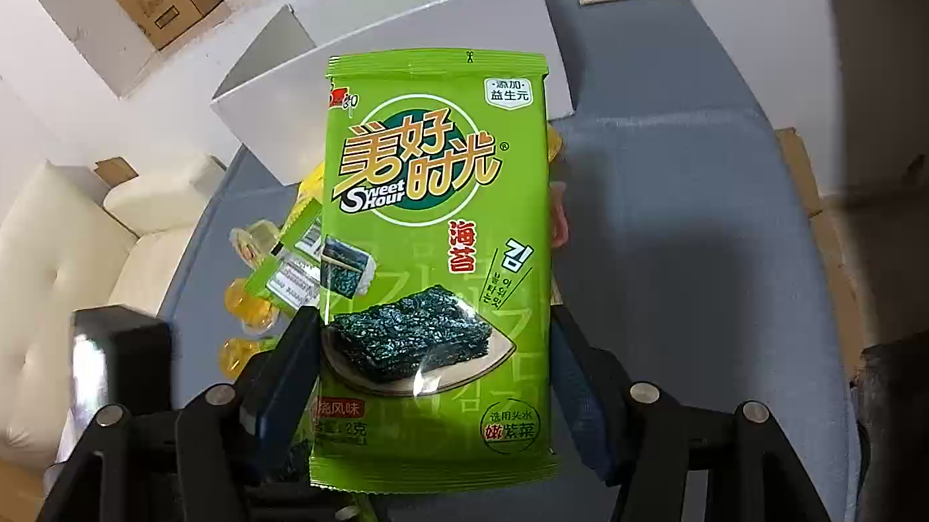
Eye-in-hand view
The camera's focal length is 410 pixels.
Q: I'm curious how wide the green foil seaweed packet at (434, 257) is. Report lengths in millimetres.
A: ~63 mm
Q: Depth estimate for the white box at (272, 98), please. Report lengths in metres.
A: ~0.304 m
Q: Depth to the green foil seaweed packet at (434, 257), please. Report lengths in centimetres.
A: ~11.0 cm
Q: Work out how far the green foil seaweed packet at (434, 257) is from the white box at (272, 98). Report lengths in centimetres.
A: ~25.4 cm
